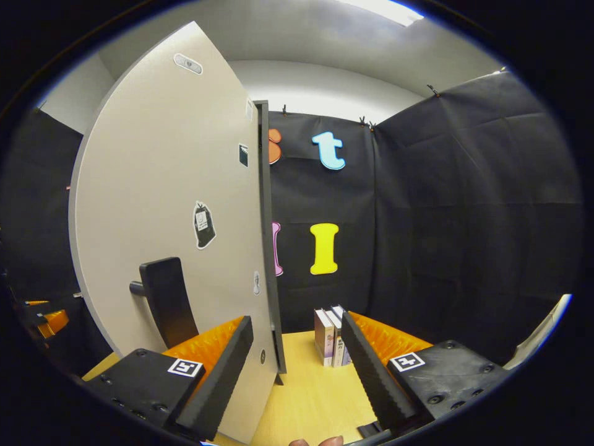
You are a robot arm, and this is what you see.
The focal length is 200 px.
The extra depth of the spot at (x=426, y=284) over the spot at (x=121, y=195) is 61.8 cm.
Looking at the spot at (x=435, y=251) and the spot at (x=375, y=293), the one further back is the spot at (x=375, y=293).
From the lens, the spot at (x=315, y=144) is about 100.0 cm away.
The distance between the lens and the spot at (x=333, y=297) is 101.5 cm.
